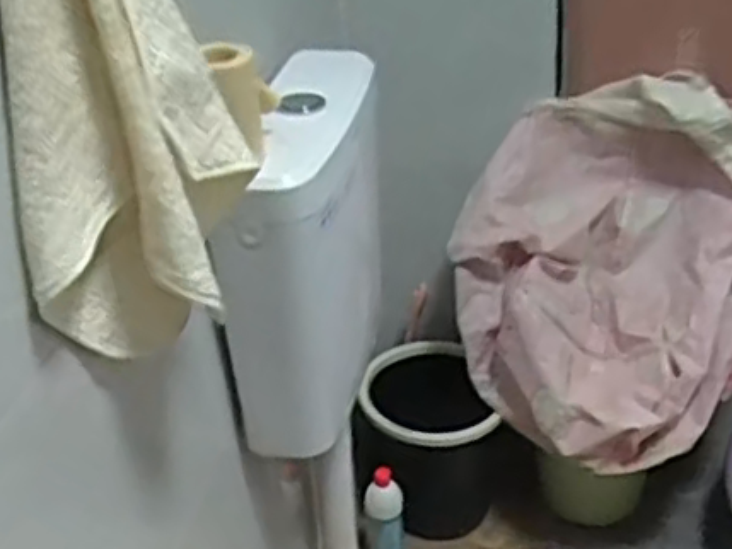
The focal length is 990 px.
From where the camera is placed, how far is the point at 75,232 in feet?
2.235

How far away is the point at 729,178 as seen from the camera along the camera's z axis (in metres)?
1.457

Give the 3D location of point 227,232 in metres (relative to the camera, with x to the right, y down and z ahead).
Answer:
(-0.134, -0.041, 0.966)

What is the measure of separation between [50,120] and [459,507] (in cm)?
115.5

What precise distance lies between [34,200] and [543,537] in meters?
1.231

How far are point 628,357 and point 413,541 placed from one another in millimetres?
498

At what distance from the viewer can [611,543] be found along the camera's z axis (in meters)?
1.649

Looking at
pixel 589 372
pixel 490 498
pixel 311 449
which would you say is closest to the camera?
pixel 311 449

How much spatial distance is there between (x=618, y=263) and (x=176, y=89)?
1.011m

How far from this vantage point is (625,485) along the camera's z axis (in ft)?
5.287

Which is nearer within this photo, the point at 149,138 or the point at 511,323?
the point at 149,138

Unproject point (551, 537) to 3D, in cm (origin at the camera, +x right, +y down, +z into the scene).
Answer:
(31.5, 44.6, 166.0)

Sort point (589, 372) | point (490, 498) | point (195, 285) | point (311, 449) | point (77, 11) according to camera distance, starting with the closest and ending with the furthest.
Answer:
1. point (77, 11)
2. point (195, 285)
3. point (311, 449)
4. point (589, 372)
5. point (490, 498)

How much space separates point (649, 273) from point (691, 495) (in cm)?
44.2

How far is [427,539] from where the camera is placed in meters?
1.678

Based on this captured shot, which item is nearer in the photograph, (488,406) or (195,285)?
(195,285)

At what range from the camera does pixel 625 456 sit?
4.704ft

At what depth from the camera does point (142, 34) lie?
2.312ft

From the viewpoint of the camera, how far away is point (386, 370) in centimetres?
163.0

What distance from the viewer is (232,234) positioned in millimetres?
969

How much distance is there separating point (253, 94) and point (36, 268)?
1.184 feet

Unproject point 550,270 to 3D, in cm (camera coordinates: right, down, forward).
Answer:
(28.1, -0.6, 149.6)

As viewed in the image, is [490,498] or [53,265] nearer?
[53,265]
